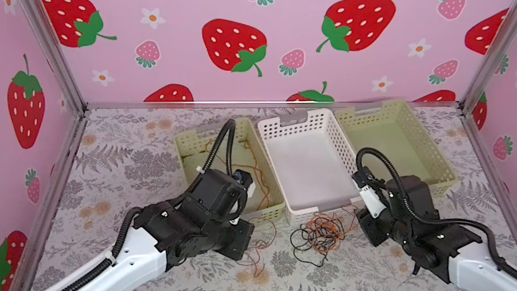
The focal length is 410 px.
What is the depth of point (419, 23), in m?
1.070
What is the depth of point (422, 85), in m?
1.230
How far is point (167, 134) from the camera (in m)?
1.163
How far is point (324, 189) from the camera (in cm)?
110.5
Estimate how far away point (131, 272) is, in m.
0.490
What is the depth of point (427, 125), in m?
1.188
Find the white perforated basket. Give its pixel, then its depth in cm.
(314, 172), 114.0 cm
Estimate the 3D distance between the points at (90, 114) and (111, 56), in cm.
20.7
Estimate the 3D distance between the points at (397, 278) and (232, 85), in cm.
68.2
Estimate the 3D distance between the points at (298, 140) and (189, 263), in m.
0.448
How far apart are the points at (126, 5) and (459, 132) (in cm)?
98.1
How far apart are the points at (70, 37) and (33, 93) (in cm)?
17.7
